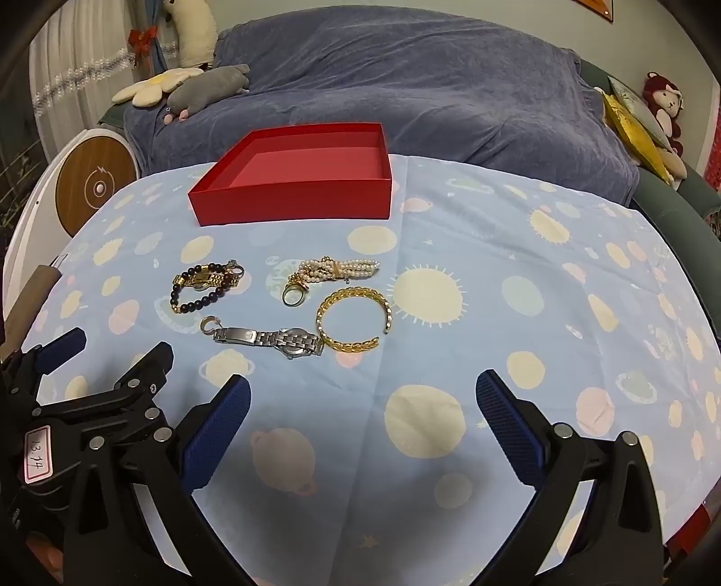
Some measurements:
- How far back from the lens is point (494, 232) (cm)?
- 28.3 cm
- How far is point (209, 363) to point (513, 312) (cm)?
- 25.4 cm
- Let me know the depth of point (209, 363). Give it in cm.
- 18.5 cm
- Is point (228, 180) nearer to the camera than point (513, 312), or the other way round?
- Point (513, 312)
